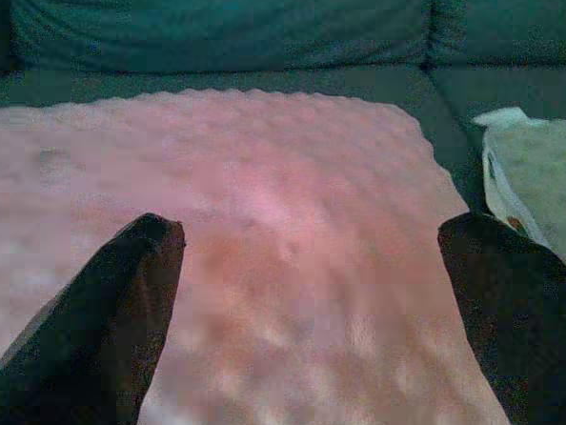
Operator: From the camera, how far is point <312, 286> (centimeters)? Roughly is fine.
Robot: About 14 cm.
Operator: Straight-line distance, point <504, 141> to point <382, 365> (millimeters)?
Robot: 202 mm
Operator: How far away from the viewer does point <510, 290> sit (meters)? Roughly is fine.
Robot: 0.07 m from the camera.
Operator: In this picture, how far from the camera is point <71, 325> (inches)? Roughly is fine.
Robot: Point <71, 325> sits about 2 in away.
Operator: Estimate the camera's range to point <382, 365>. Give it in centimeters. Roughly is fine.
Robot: Close to 12 cm.
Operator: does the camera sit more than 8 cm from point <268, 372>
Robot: Yes.
